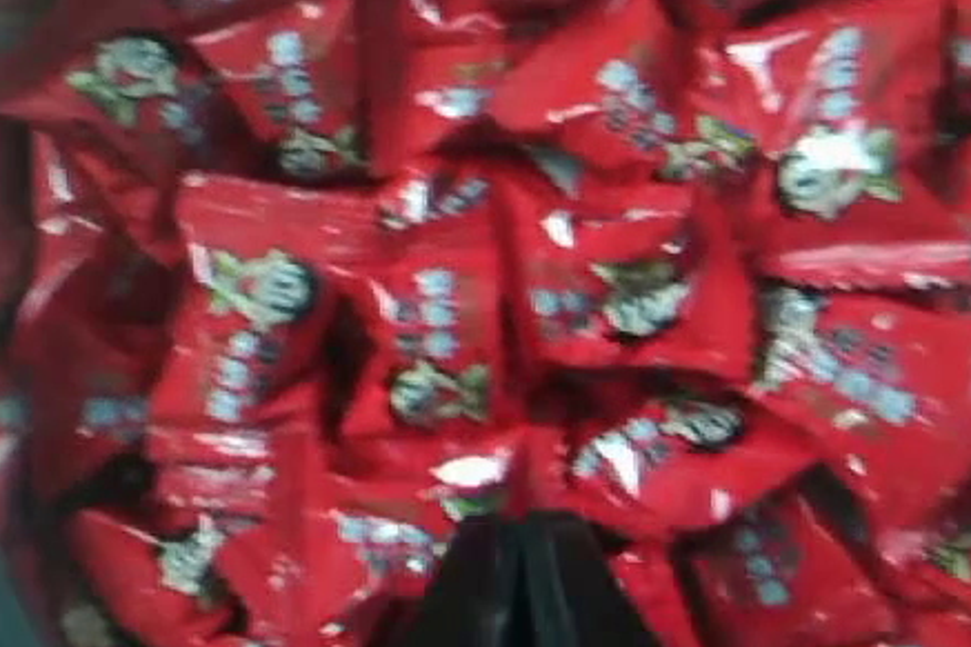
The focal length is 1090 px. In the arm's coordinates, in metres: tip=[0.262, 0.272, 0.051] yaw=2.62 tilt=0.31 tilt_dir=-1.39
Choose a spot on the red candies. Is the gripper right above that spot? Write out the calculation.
Red candies: at (598, 290)
Where the gripper would land: (574, 487)
Offset right in the image ≈ 0.003 m
Offset up in the image ≈ 0.029 m
Image right, in the arm's axes = (cos(yaw), sin(yaw)) = (cos(2.62), sin(2.62)) = (-0.867, 0.498)
Image up, in the arm's axes = (-sin(yaw), cos(yaw)) = (-0.498, -0.867)
Move = offset right × image right + offset up × image up = 0.003 × (-0.867, 0.498) + 0.029 × (-0.498, -0.867) = (-0.017, -0.024) m
Target = tip + move = (0.262, 0.272) + (-0.017, -0.024) = (0.245, 0.248) m
Length of the move = √((-0.017)² + (-0.024)²) = 0.029 m
Lined up (within 0.02 m)? 0.029 ≥ 0.02, so no
